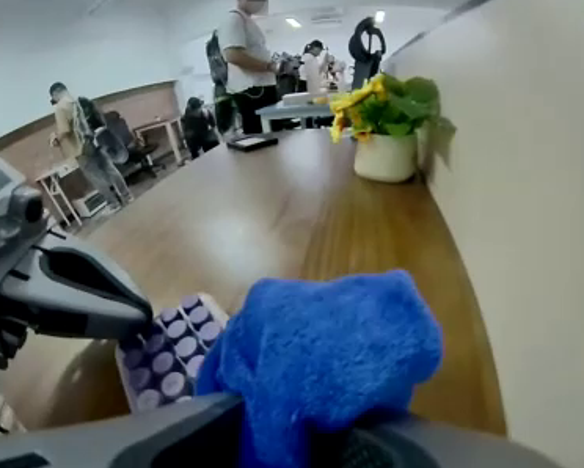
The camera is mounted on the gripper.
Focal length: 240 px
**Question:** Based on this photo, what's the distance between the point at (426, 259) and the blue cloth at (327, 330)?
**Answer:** approx 195 mm

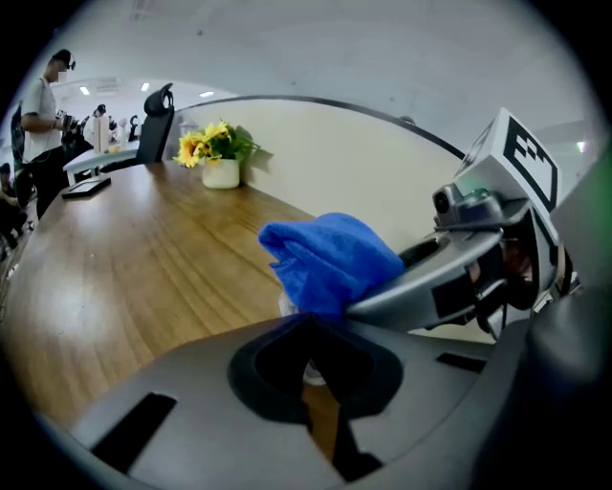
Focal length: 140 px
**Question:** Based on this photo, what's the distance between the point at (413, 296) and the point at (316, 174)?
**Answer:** approx 329 mm

